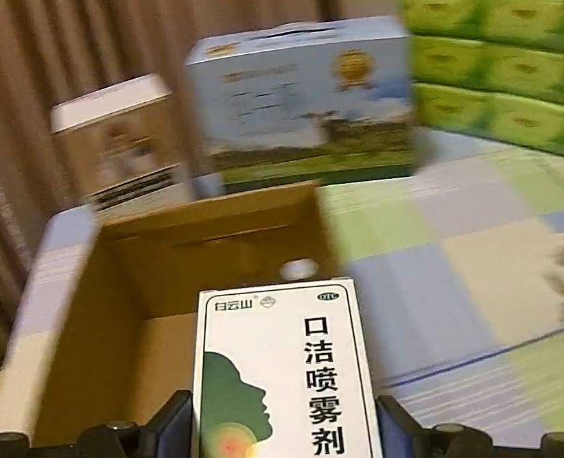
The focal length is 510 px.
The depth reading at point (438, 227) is 59.5 centimetres.
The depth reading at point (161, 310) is 52.6 centimetres.
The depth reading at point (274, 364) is 15.5 centimetres.
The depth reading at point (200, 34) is 141.5 centimetres.
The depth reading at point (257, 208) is 46.6 centimetres.
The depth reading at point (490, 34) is 65.4 centimetres.
